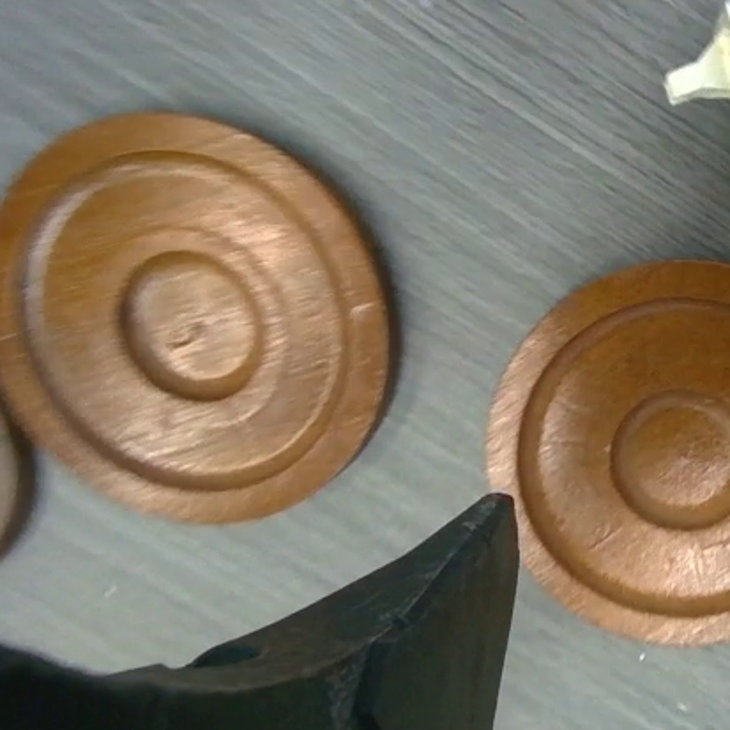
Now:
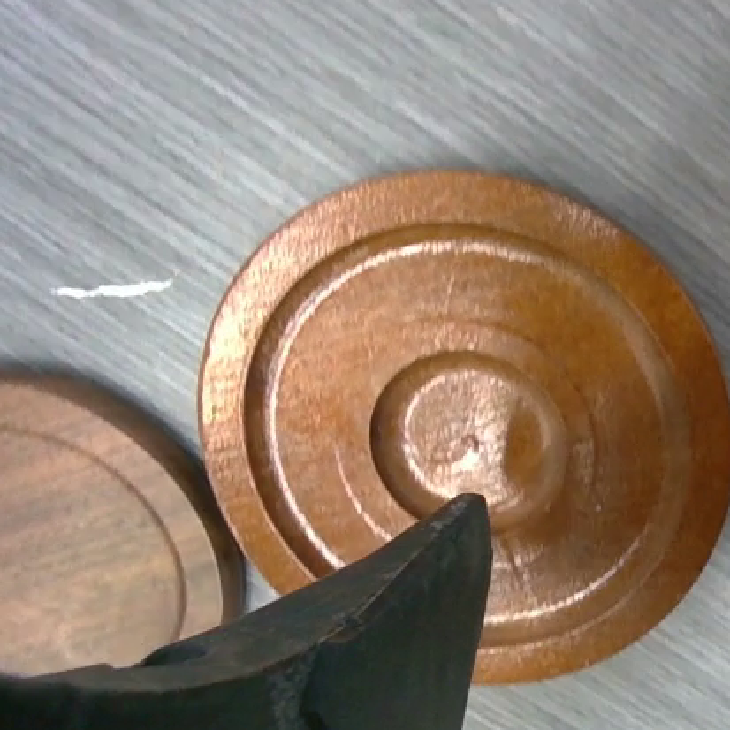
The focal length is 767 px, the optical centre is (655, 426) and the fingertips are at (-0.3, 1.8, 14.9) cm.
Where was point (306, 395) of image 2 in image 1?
[63, 292]
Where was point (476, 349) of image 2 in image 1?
[189, 249]
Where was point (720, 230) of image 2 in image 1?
[366, 153]
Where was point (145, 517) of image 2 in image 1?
out of view
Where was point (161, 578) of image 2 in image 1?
out of view
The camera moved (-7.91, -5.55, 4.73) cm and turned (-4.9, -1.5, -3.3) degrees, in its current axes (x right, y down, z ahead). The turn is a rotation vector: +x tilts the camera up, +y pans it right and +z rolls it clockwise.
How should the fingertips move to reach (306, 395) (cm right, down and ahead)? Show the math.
Match in image 1: (63, 292)
Lens distortion: small
With the camera's turn undone = (63, 292) rotated by (4.9, 1.5, 3.3) degrees = (93, 193)
Parallax in x = 93 − 306 = -213 px
Pixels from centre = 93 − 655 = -562 px
Depth = (focal length × move right − pixels from centre × move ahead) ÷ parallax = (767 × (-7.91) − (-562) × 4.73) ÷ (-213) = (-6066.97 − (-2658.26)) ÷ (-213) = -3408.71 ÷ (-213) = 16.0 cm
Right of the camera = (x − centre x) × depth ÷ focal length = (306 − 655) × 16.0 ÷ 767 = -7.3 cm
Down from the camera = (y − centre y) × depth ÷ focal length = (395 − 426) × 16.0 ÷ 767 = -0.6 cm
From the fingertips = (right, down, depth) − fingertips = (-7.3, -0.6, 16.0) − (-0.3, 1.8, 14.9) = (-7.0, -2.4, 1.1) cm
Between the fingers? no
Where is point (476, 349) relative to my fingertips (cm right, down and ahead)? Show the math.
Match in image 1: (189, 249)
Lens distortion: small
With the camera's turn undone = (189, 249) rotated by (4.9, 1.5, 3.3) degrees = (218, 155)
Parallax in x = 218 − 476 = -258 px
Pixels from centre = 218 − 655 = -437 px
Depth = (focal length × move right − pixels from centre × move ahead) ÷ parallax = (767 × (-7.91) − (-437) × 4.73) ÷ (-258) = (-6066.97 − (-2067.01)) ÷ (-258) = -3999.96 ÷ (-258) = 15.5 cm
Right of the camera = (x − centre x) × depth ÷ focal length = (476 − 655) × 15.5 ÷ 767 = -3.6 cm
Down from the camera = (y − centre y) × depth ÷ focal length = (349 − 426) × 15.5 ÷ 767 = -1.6 cm
From the fingertips = (right, down, depth) − fingertips = (-3.6, -1.6, 15.5) − (-0.3, 1.8, 14.9) = (-3.3, -3.4, 0.6) cm
Between the fingers? no
